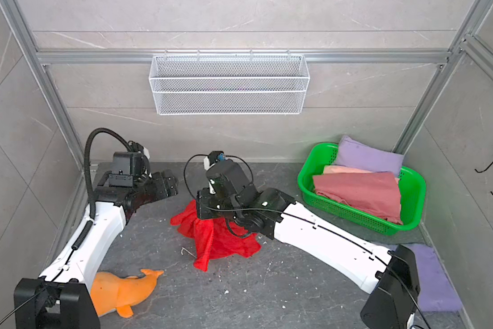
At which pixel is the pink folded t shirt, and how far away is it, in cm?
(377, 195), 100.4 cm
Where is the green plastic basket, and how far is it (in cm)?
(412, 187), 105.7 cm
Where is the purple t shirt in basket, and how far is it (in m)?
(350, 153), 1.093 m
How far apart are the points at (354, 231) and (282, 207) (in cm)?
57.3
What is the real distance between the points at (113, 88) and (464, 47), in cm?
101.5
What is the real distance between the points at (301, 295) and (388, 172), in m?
0.504
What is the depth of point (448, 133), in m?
0.986
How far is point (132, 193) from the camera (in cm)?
63.8
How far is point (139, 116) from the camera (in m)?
1.107
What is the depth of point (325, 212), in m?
1.080
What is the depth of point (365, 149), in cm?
107.5
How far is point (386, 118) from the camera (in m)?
1.120
